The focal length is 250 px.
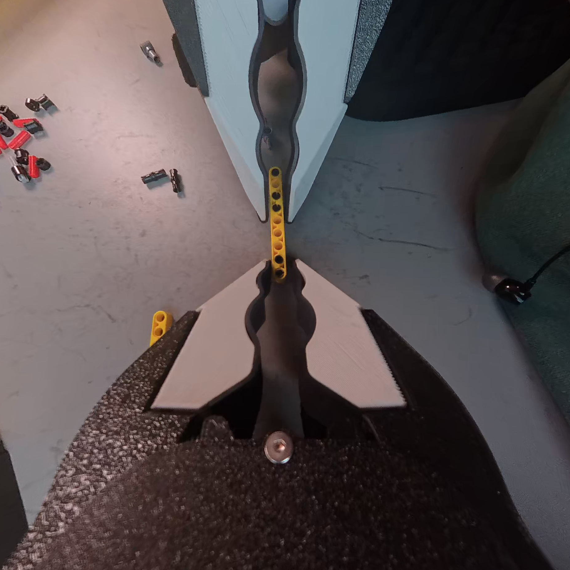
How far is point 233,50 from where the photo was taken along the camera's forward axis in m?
0.11

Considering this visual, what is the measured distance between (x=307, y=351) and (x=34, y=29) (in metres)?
0.34

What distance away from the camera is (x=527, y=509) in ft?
0.40

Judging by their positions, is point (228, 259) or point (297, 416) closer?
point (297, 416)

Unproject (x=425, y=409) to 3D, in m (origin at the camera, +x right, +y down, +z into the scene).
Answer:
(0.036, 0.032, 0.063)

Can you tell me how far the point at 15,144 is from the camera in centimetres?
17.9

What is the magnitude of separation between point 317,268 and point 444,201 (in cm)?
9.4

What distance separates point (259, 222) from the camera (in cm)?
16.4

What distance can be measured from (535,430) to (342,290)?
123mm

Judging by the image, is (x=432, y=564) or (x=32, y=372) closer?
(x=432, y=564)

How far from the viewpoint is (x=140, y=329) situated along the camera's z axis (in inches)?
5.85

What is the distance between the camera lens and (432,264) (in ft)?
0.50

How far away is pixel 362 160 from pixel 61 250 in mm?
208

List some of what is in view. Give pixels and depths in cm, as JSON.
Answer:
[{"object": "cabled earbud", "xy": [510, 289], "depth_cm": 12.6}]

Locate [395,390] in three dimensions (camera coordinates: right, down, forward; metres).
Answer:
(0.030, 0.029, 0.067)

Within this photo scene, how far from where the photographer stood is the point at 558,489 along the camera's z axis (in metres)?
0.12

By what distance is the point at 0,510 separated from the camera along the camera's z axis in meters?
0.12

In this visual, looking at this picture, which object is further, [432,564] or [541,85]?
[541,85]
